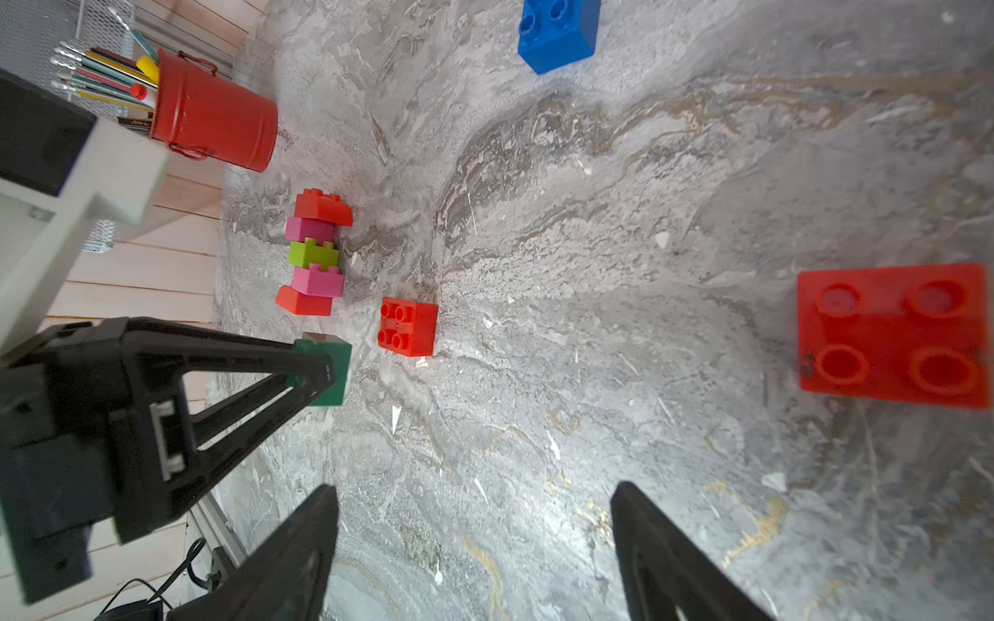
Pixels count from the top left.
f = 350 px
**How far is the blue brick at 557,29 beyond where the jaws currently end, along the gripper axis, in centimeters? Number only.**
13.3

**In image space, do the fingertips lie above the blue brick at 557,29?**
no

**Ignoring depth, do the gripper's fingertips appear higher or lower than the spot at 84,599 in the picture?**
higher

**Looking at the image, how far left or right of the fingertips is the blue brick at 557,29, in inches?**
1.4 right

